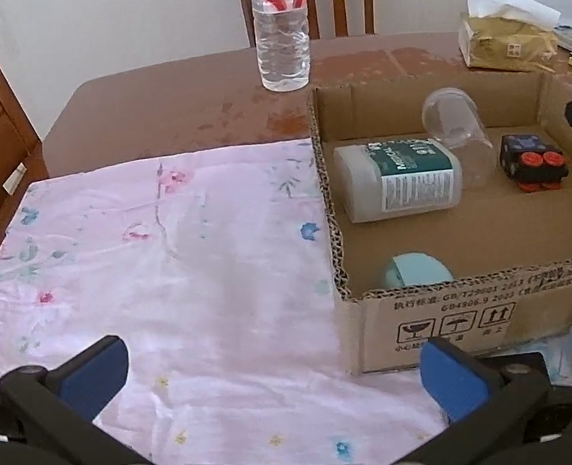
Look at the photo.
(1) Which of the two, pixel column 227, row 318 or pixel column 307, row 424, is further from the camera?
Solution: It would be pixel column 227, row 318.
(2) Is the gap between the camera and pixel column 38, row 217 smaller than 80 cm?
Solution: Yes
(3) Report the depth value at pixel column 535, row 16. (Unit: centimeters)
Solution: 48.8 cm or so.
